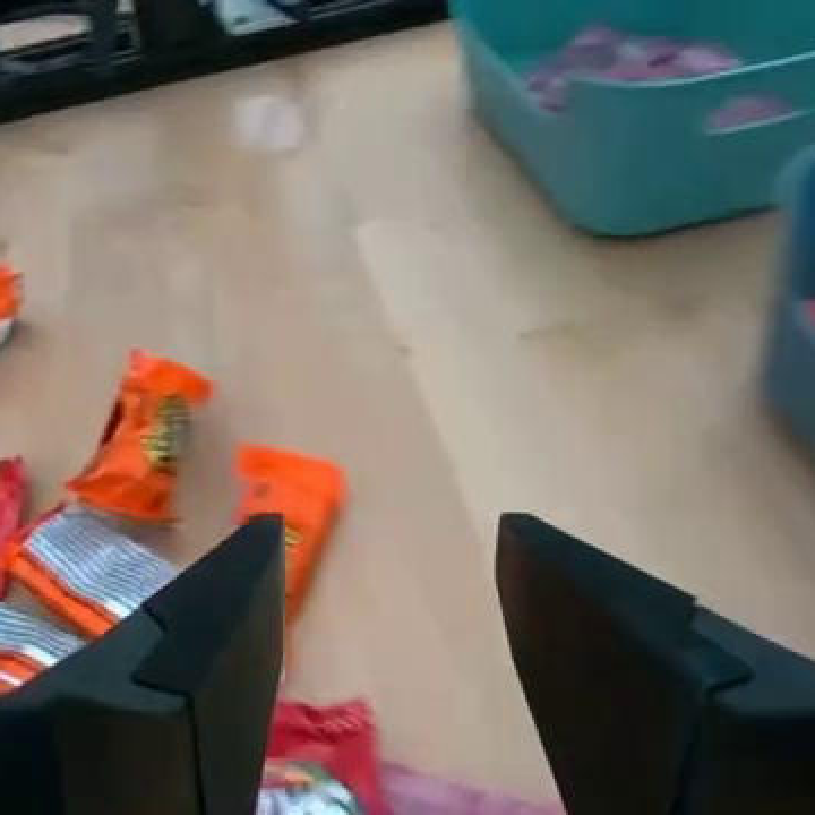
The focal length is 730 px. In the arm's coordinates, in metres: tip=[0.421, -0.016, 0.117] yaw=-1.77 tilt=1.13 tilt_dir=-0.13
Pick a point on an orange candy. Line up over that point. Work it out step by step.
Orange candy: at (123, 485)
Going straight down, the gripper lands at: (436, 785)
Error right in the image ≈ -0.093 m
Error up in the image ≈ 0.088 m
Image right, in the arm's axes = (cos(yaw), sin(yaw)) = (cos(-1.77), sin(-1.77)) = (-0.198, -0.980)
Image up, in the arm's axes = (-sin(yaw), cos(yaw)) = (0.980, -0.198)
Move = error right × image right + error up × image up = -0.093 × (-0.198, -0.980) + 0.088 × (0.980, -0.198) = (0.105, 0.074) m
New position = tip + move = (0.421, -0.016) + (0.105, 0.074) = (0.526, 0.058) m
Distance to move = √(0.105² + 0.074²) = 0.128 m
Lined up before the move (within 0.02 m)? 0.128 ≥ 0.02, so no
